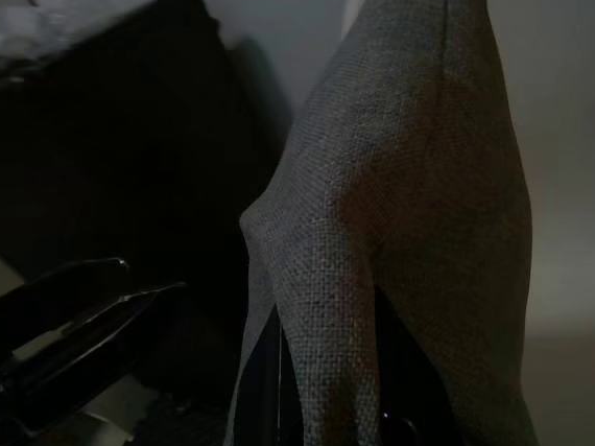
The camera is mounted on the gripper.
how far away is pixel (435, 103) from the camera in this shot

4.2 inches

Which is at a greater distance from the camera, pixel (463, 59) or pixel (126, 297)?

pixel (126, 297)

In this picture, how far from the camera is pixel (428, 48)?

4.6 inches

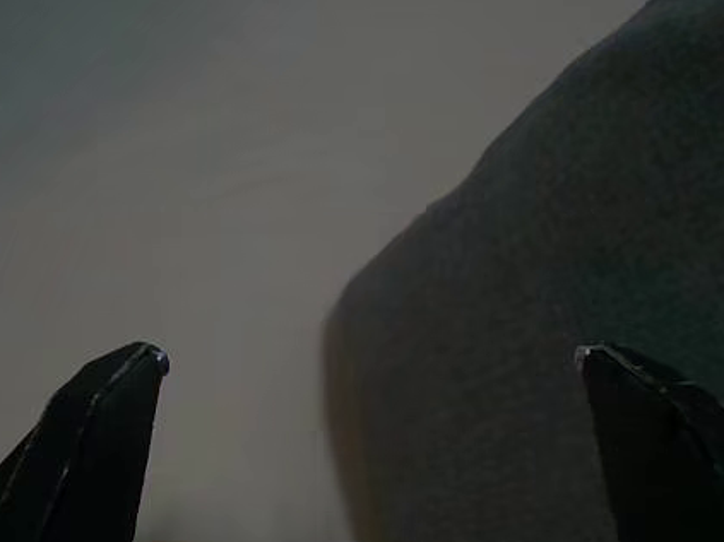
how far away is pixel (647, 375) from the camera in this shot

3.8 inches

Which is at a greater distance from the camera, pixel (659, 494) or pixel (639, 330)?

pixel (639, 330)

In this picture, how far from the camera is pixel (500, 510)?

7.9 inches

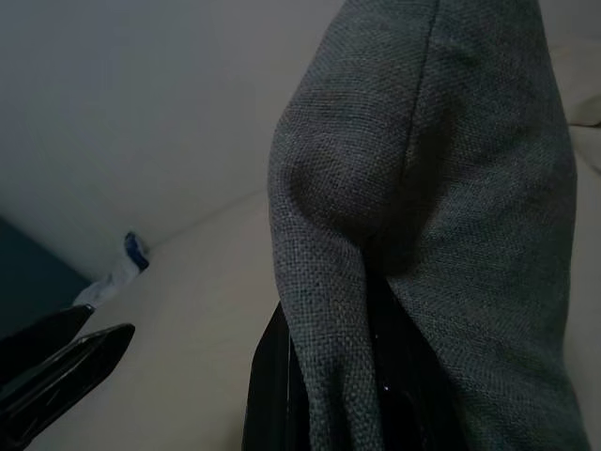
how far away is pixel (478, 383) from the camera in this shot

3.2 inches

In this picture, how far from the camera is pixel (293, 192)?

3.2 inches

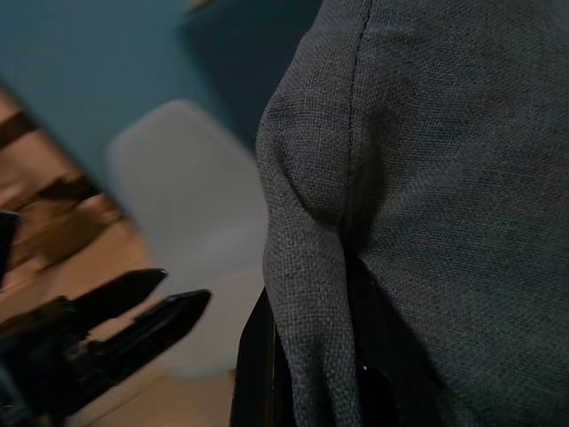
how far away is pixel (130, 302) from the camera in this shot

10.0 inches

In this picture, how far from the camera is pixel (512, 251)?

3.3 inches

